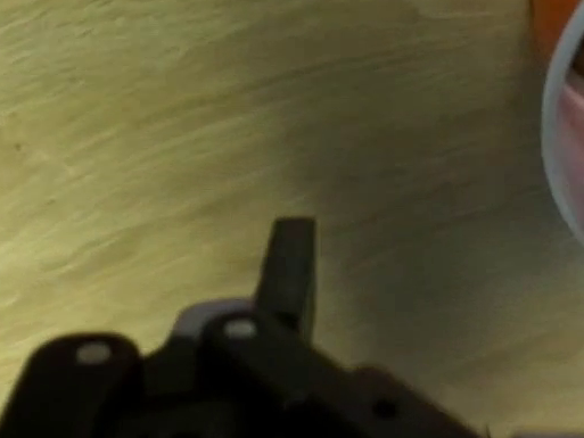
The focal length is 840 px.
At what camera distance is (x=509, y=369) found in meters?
0.37

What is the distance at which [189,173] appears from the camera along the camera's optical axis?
1.110 feet

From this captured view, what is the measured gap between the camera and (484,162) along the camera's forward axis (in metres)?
0.33

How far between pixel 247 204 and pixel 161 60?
2.67 inches

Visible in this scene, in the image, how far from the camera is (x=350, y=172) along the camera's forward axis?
0.33 meters

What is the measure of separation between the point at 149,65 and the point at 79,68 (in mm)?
27

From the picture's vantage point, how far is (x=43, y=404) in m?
0.10

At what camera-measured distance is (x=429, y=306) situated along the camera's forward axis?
361mm

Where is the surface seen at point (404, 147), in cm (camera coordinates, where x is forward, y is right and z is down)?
(32.5, 4.4, -2.8)

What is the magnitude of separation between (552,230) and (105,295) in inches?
7.56

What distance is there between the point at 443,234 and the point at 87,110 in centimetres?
15.0

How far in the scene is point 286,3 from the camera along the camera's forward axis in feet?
0.98

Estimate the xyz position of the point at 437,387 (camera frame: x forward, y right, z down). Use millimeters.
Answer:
(381, 67, 77)

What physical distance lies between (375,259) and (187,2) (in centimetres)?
13.0

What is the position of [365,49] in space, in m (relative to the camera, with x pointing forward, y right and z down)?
(0.306, 0.028, -0.063)

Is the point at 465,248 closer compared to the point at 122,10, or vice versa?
the point at 122,10

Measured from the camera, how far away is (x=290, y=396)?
97mm

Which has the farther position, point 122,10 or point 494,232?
point 494,232

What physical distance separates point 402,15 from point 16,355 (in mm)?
230

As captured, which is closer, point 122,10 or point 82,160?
point 122,10

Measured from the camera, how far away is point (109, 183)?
343 millimetres
